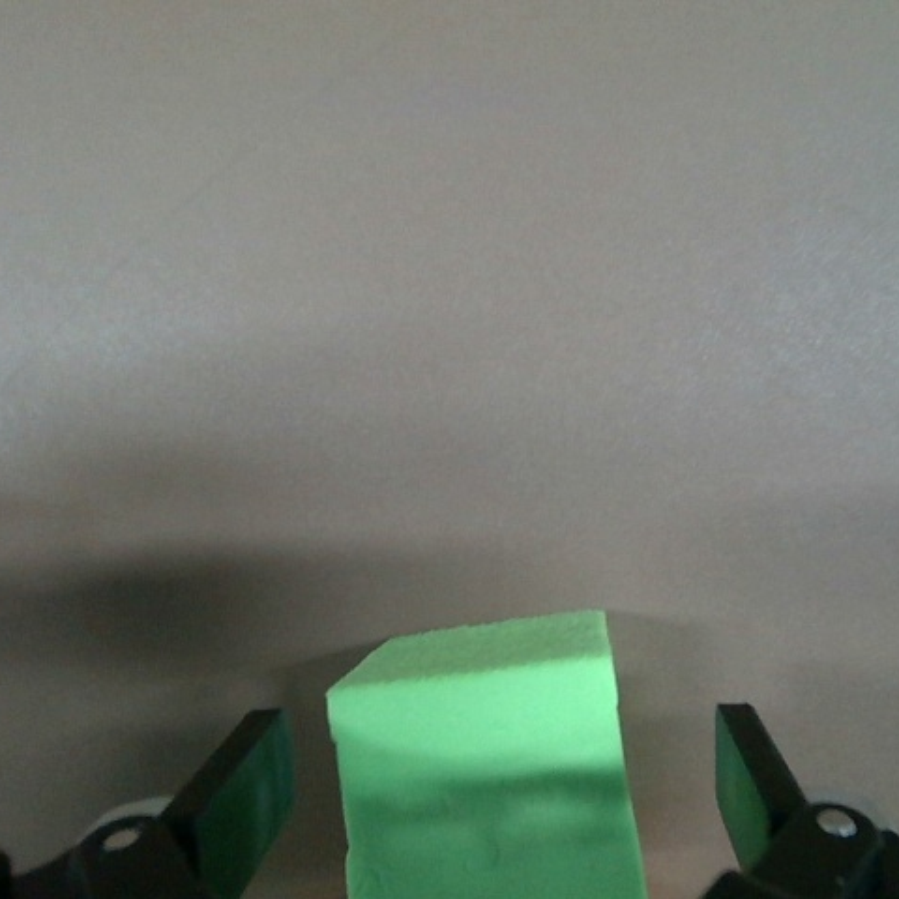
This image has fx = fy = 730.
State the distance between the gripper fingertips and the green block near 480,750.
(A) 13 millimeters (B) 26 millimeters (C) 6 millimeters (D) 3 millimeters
(B) 26 millimeters
